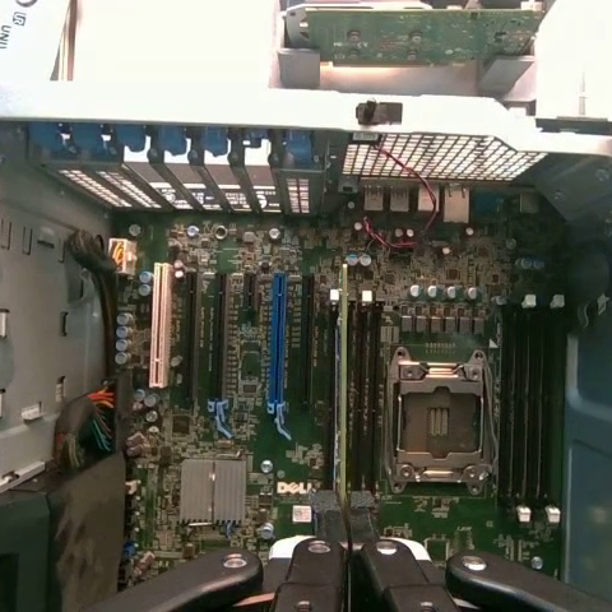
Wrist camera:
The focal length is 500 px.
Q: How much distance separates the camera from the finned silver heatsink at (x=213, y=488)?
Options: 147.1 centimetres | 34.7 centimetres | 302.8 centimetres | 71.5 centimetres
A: 34.7 centimetres
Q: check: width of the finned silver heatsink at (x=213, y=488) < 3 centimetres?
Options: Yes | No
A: No
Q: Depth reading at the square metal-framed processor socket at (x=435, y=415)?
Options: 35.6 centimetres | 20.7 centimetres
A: 35.6 centimetres
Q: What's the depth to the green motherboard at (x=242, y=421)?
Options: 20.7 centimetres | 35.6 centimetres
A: 35.6 centimetres
